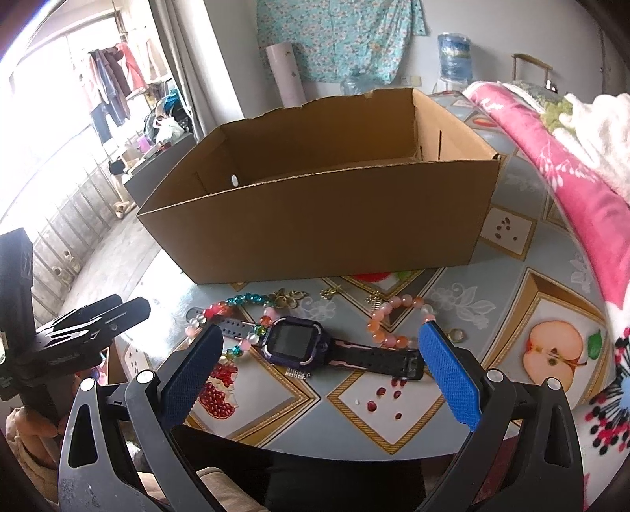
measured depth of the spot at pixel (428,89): 1.443 m.
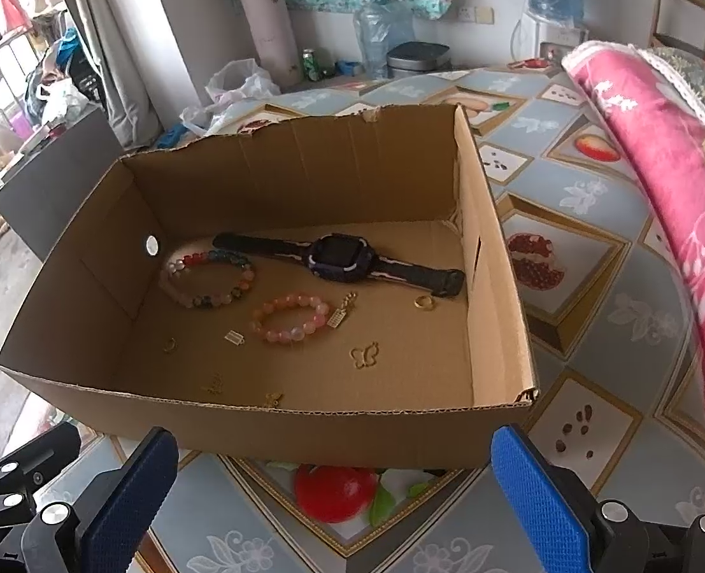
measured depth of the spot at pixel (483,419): 0.128 m.
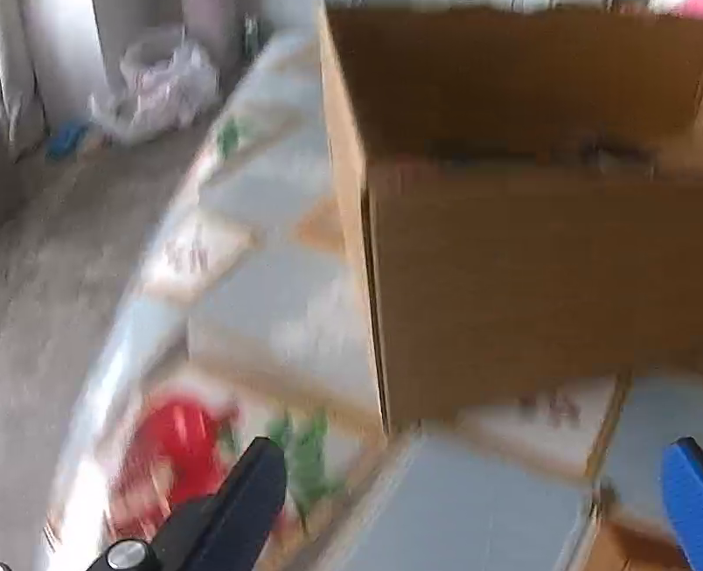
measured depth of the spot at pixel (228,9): 1.729 m.
